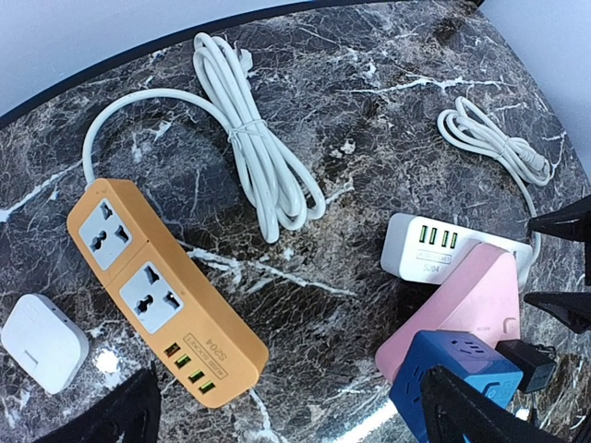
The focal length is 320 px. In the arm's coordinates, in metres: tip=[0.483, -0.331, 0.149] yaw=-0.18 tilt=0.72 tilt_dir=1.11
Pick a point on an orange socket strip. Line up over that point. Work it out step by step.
Orange socket strip: at (206, 345)
Where the gripper would land: (256, 352)
Offset right in the image: about -0.030 m
Offset up in the image: about 0.005 m
Image right, in the arm's axes = (cos(yaw), sin(yaw)) = (cos(-0.18), sin(-0.18)) = (0.984, -0.179)
Image up, in the arm's axes = (-sin(yaw), cos(yaw)) = (0.179, 0.984)
Move = offset right * image right + offset up * image up = -0.030 * (0.984, -0.179) + 0.005 * (0.179, 0.984) = (-0.029, 0.010) m
Target = tip + move = (0.483, -0.331) + (-0.029, 0.010) = (0.454, -0.321) m
Distance to move = sqrt((-0.029)^2 + 0.010^2) = 0.031 m
Lined up already (within 0.02 m)? 0.031 >= 0.02, so no
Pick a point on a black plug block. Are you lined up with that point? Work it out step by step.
Black plug block: at (536, 366)
Where the gripper would land: (256, 352)
Offset right in the image: about 0.196 m
Offset up in the image: about -0.033 m
Image right, in the arm's axes = (cos(yaw), sin(yaw)) = (cos(-0.18), sin(-0.18)) = (0.984, -0.179)
Image up, in the arm's axes = (-sin(yaw), cos(yaw)) = (0.179, 0.984)
Move = offset right * image right + offset up * image up = 0.196 * (0.984, -0.179) + (-0.033) * (0.179, 0.984) = (0.187, -0.068) m
Target = tip + move = (0.483, -0.331) + (0.187, -0.068) = (0.670, -0.399) m
Distance to move = sqrt(0.187^2 + (-0.068)^2) = 0.199 m
Lined up (within 0.02 m)? 0.199 >= 0.02, so no
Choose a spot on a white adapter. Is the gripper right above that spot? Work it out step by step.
White adapter: at (42, 339)
Where the gripper would land: (256, 352)
Offset right in the image: about -0.152 m
Offset up in the image: about -0.005 m (as if seen from straight overhead; perspective puts the point's pixel above the landing spot)
Image right, in the arm's axes = (cos(yaw), sin(yaw)) = (cos(-0.18), sin(-0.18)) = (0.984, -0.179)
Image up, in the arm's axes = (-sin(yaw), cos(yaw)) = (0.179, 0.984)
Move = offset right * image right + offset up * image up = -0.152 * (0.984, -0.179) + (-0.005) * (0.179, 0.984) = (-0.150, 0.022) m
Target = tip + move = (0.483, -0.331) + (-0.150, 0.022) = (0.333, -0.309) m
Distance to move = sqrt((-0.150)^2 + 0.022^2) = 0.152 m
Lined up (within 0.02 m)? 0.152 >= 0.02, so no
